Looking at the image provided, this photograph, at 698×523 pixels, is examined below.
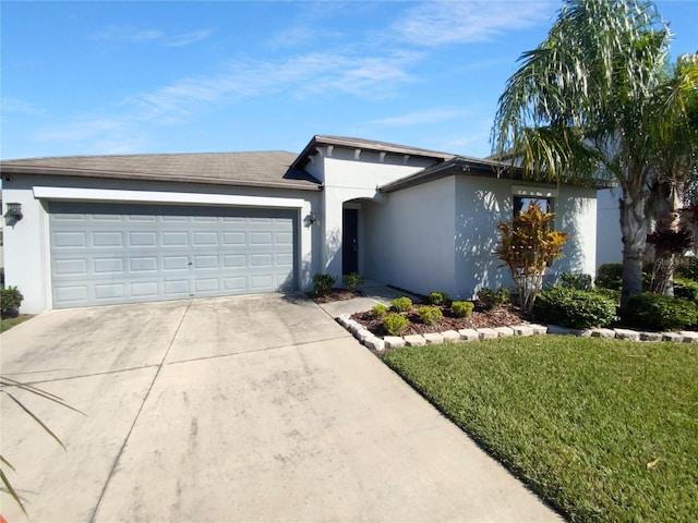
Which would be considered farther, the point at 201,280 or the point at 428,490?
the point at 201,280

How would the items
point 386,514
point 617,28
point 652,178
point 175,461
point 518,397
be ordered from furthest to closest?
point 652,178 > point 617,28 > point 518,397 > point 175,461 > point 386,514

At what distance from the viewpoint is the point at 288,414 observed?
138 inches

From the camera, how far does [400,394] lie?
3.89m

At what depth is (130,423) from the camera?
3369 mm

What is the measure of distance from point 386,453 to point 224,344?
3652mm

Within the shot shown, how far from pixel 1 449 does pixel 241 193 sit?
727 centimetres

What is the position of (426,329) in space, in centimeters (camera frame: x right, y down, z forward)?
(142, 124, 596)

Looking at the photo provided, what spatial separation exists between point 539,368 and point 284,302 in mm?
6068

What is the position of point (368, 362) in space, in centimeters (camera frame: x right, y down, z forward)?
(28, 149, 483)

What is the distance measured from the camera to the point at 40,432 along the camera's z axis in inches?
129

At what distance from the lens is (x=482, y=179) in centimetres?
818

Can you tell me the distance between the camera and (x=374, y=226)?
11742 mm

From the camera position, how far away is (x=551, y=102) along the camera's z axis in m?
6.44

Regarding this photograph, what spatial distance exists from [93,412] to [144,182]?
6522 millimetres

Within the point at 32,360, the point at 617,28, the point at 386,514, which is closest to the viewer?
the point at 386,514

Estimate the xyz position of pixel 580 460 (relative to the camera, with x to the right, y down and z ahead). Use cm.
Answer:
(189, 162, 267)

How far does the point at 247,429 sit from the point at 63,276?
766 cm

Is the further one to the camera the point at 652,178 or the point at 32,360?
the point at 652,178

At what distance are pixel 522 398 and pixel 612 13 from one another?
23.6 feet

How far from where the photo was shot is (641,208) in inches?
271

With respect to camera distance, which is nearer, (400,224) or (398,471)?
(398,471)

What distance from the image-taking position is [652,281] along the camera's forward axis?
7438mm
